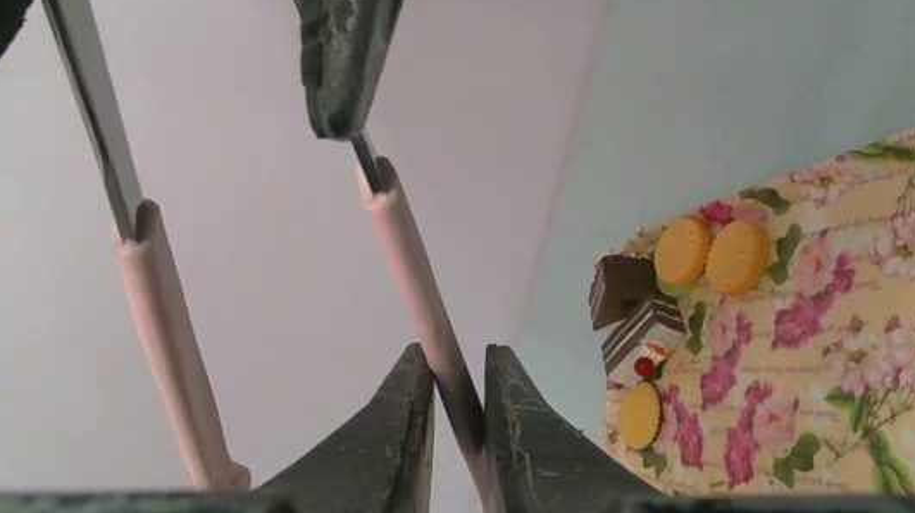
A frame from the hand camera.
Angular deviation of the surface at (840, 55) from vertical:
90°
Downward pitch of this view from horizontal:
17°
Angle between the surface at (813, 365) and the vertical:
89°
